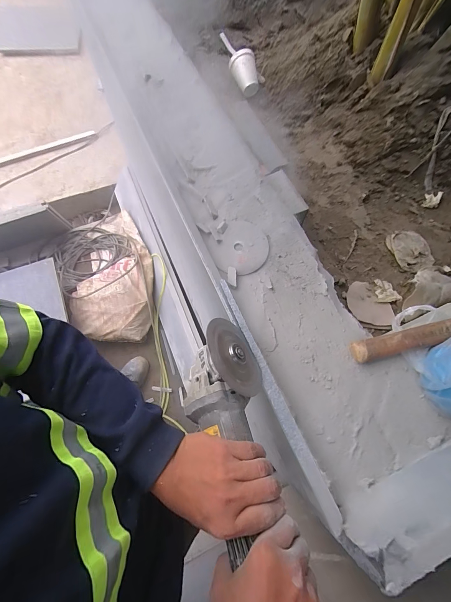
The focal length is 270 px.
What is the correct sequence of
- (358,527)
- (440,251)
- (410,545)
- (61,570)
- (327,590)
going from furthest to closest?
(440,251), (327,590), (358,527), (410,545), (61,570)

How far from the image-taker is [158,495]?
0.279 metres

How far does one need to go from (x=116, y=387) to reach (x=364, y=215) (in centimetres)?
69.5

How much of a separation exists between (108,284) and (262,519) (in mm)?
1233

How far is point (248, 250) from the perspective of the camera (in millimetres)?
486

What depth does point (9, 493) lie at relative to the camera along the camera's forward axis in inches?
7.02

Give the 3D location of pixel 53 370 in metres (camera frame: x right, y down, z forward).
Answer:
(-0.187, 0.075, 0.296)

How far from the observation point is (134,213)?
174.3 centimetres

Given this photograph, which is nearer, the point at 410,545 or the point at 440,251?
the point at 410,545

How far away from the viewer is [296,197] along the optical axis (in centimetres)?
58.2

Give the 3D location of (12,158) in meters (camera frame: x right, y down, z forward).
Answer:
(-1.489, -0.993, 1.910)

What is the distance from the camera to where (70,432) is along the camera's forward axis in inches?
10.95

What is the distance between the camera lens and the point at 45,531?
17.9cm

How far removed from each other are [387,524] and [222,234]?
0.444 meters

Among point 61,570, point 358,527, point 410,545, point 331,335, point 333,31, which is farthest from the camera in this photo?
point 333,31

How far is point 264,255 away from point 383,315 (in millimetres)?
303

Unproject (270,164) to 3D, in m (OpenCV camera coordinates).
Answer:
(0.112, -0.335, 0.678)

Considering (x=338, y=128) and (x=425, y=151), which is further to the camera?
(x=338, y=128)

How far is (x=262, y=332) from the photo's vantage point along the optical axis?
0.431 metres

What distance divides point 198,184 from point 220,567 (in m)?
0.562

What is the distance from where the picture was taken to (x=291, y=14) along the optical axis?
3.440ft

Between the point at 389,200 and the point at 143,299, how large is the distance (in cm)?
107.6

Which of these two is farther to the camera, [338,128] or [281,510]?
[338,128]
